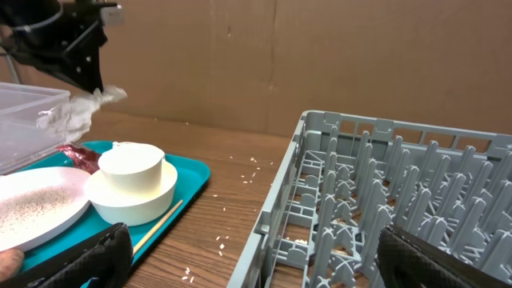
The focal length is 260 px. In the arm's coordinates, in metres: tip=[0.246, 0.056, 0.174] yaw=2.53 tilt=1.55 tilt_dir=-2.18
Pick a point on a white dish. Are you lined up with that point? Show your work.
White dish: pixel (129, 207)
Spot straight below the gripper: below the picture
Gap right in the picture ≈ -0.147 m
Gap up in the picture ≈ 0.177 m
Picture right, in the arm's axes = (cos(yaw), sin(yaw)) = (cos(2.53), sin(2.53)) = (-0.819, 0.574)
Picture up, in the arm's axes = (-sin(yaw), cos(yaw)) = (-0.574, -0.819)
Move = gap right · picture right + gap up · picture up = -0.147 · (-0.819, 0.574) + 0.177 · (-0.574, -0.819) = (0.019, -0.229) m
Target = tip + move = (0.246, 0.056) + (0.019, -0.229) = (0.265, -0.173) m
Length of the move = √(0.019² + (-0.229)²) = 0.230 m
Lined up (within 0.02 m)? 0.230 ≥ 0.02, so no
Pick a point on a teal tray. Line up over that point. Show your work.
Teal tray: pixel (193, 169)
Spot straight below the gripper: below the picture
Gap right in the picture ≈ -0.108 m
Gap up in the picture ≈ 0.336 m
Picture right, in the arm's axes = (cos(yaw), sin(yaw)) = (cos(2.53), sin(2.53)) = (-0.819, 0.574)
Picture up, in the arm's axes = (-sin(yaw), cos(yaw)) = (-0.574, -0.819)
Move = gap right · picture right + gap up · picture up = -0.108 · (-0.819, 0.574) + 0.336 · (-0.574, -0.819) = (-0.104, -0.337) m
Target = tip + move = (0.246, 0.056) + (-0.104, -0.337) = (0.142, -0.281) m
Length of the move = √((-0.104)² + (-0.337)²) = 0.353 m
Already lined up (within 0.02 m)? 0.353 ≥ 0.02, so no
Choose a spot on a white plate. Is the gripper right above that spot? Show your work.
White plate: pixel (26, 231)
Spot straight below the gripper: below the picture
Gap right in the picture ≈ -0.279 m
Gap up in the picture ≈ 0.167 m
Picture right, in the arm's axes = (cos(yaw), sin(yaw)) = (cos(2.53), sin(2.53)) = (-0.819, 0.574)
Picture up, in the arm's axes = (-sin(yaw), cos(yaw)) = (-0.574, -0.819)
Move = gap right · picture right + gap up · picture up = -0.279 · (-0.819, 0.574) + 0.167 · (-0.574, -0.819) = (0.133, -0.297) m
Target = tip + move = (0.246, 0.056) + (0.133, -0.297) = (0.379, -0.241) m
Length of the move = √(0.133² + (-0.297)²) = 0.325 m
Lined up (within 0.02 m)? 0.325 ≥ 0.02, so no
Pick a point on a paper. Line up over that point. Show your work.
Paper: pixel (66, 121)
Spot straight below the gripper: below the picture
Gap right in the picture ≈ -0.252 m
Gap up in the picture ≈ 0.252 m
Picture right, in the arm's axes = (cos(yaw), sin(yaw)) = (cos(2.53), sin(2.53)) = (-0.819, 0.574)
Picture up, in the arm's axes = (-sin(yaw), cos(yaw)) = (-0.574, -0.819)
Move = gap right · picture right + gap up · picture up = -0.252 · (-0.819, 0.574) + 0.252 · (-0.574, -0.819) = (0.062, -0.351) m
Target = tip + move = (0.246, 0.056) + (0.062, -0.351) = (0.308, -0.295) m
Length of the move = √(0.062² + (-0.351)²) = 0.356 m
Already lined up (within 0.02 m)? 0.356 ≥ 0.02, so no
